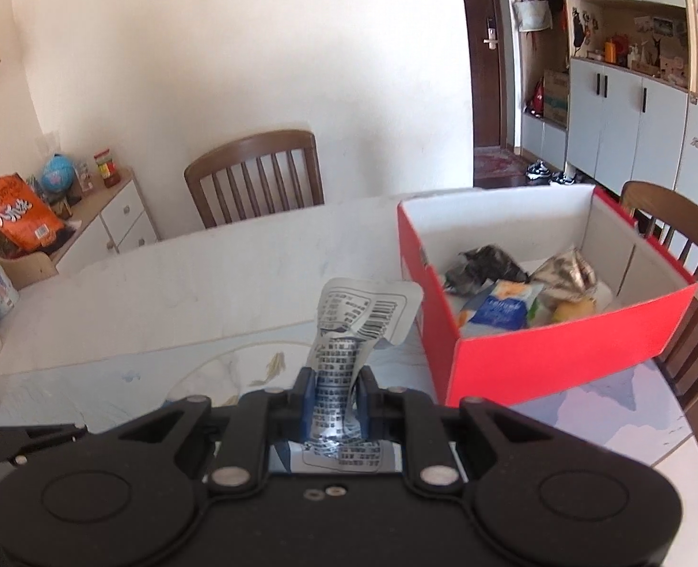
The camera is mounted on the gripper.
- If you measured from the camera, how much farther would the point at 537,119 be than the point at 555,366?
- Around 2.05 meters deeper.
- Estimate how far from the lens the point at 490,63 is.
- Depth: 2.39 meters.
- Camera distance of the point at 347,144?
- Looks like 1.18 meters.
